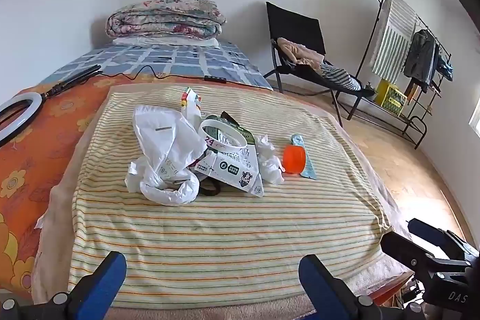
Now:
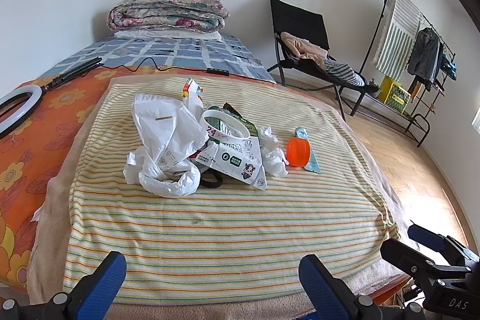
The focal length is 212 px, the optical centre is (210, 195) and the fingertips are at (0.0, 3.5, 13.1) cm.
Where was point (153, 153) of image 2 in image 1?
[154, 163]
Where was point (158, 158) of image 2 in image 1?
[158, 167]
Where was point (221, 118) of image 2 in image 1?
[219, 127]
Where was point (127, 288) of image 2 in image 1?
[131, 293]
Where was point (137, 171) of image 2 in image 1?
[138, 180]
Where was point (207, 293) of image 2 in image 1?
[207, 297]
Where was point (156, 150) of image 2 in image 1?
[156, 160]
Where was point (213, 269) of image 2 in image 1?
[213, 273]
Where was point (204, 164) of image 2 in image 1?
[203, 173]
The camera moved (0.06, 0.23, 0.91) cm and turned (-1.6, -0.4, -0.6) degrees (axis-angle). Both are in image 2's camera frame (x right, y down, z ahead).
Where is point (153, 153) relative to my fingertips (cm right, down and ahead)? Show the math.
Same point in image 1: (154, 163)
Lens distortion: small
With the camera's turn undone = (154, 163) rotated by (1.6, 0.4, 0.6) degrees = (156, 156)
Shift in x = 156 − 153 = 3 px, too small to triangulate
Depth by eye ≈ 22.3 cm
Right of the camera ≈ -6.2 cm
Down from the camera ≈ -4.5 cm
Offset = (right, down, depth) − fingertips = (-6.2, -4.5, 22.3) − (0.0, 3.5, 13.1) = (-6.2, -8.0, 9.2) cm
Would the fingertips close on that exact spot? no
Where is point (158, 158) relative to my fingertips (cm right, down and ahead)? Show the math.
Same point in image 1: (158, 167)
Lens distortion: small
With the camera's turn undone = (158, 167) rotated by (1.6, 0.4, 0.6) degrees = (160, 160)
Shift in x = 160 − 158 = 2 px, too small to triangulate
Depth by eye ≈ 22.5 cm
Right of the camera ≈ -5.7 cm
Down from the camera ≈ -4.0 cm
Offset = (right, down, depth) − fingertips = (-5.7, -4.0, 22.5) − (0.0, 3.5, 13.1) = (-5.7, -7.5, 9.4) cm
Would the fingertips close on that exact spot? no
